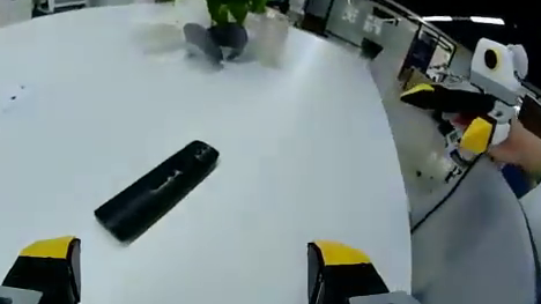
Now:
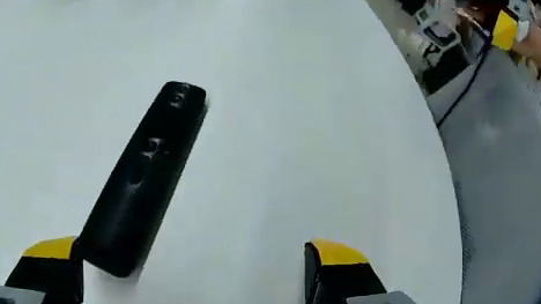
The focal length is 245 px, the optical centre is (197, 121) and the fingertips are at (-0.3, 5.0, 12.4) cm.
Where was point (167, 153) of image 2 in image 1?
[179, 182]
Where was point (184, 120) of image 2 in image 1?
[198, 167]
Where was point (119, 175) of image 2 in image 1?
[144, 181]
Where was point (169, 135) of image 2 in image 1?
[185, 172]
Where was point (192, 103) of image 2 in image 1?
[207, 158]
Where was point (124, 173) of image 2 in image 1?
[147, 181]
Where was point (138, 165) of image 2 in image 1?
[158, 180]
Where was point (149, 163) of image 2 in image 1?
[167, 182]
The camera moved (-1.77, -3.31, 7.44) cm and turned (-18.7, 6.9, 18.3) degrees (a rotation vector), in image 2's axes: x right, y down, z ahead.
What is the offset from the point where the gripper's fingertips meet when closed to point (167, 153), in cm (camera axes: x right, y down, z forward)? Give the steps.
Same point in image 1: (179, 182)
Lens distortion: small
Corrected for the turn = (179, 182) rotated by (18.7, -6.9, -18.3) degrees = (157, 109)
Disparity in y = 109 - 153 = -44 px
Pixels from centre = 109 - 121 = -12 px
Depth = (focal length · move down - pixels from centre · move ahead) / disparity = (245 · (-3.31) - (-12) · 7.44) / (-44) = (-810.95 - (-89.28)) / (-44) = -721.67 / (-44) = 16.4 cm
Right of the camera = (x - centre x) · depth / focal length = (167 - 197) · 16.4 / 245 = -2.0 cm
Down from the camera = (y - centre y) · depth / focal length = (153 - 121) · 16.4 / 245 = 2.1 cm
From the fingertips = (right, down, depth) - fingertips = (-2.0, 2.1, 16.4) - (-0.3, 5.0, 12.4) = (-1.7, -2.9, 4.0) cm
Is that point where the fingertips would close? no
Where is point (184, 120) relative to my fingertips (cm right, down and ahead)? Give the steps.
Same point in image 1: (198, 167)
Lens distortion: small
Corrected for the turn = (198, 167) rotated by (18.7, -6.9, -18.3) degrees = (170, 90)
Disparity in y = 90 - 120 = -30 px
Pixels from centre = 90 - 121 = -31 px
Depth = (focal length · move down - pixels from centre · move ahead) / disparity = (245 · (-3.31) - (-31) · 7.44) / (-30) = (-810.95 - (-230.64)) / (-30) = -580.31 / (-30) = 19.3 cm
Right of the camera = (x - centre x) · depth / focal length = (184 - 197) · 19.3 / 245 = -1.0 cm
Down from the camera = (y - centre y) · depth / focal length = (120 - 121) · 19.3 / 245 = -0.1 cm
From the fingertips = (right, down, depth) - fingertips = (-1.0, -0.1, 19.3) - (-0.3, 5.0, 12.4) = (-0.7, -5.1, 6.9) cm
Is that point where the fingertips would close? no
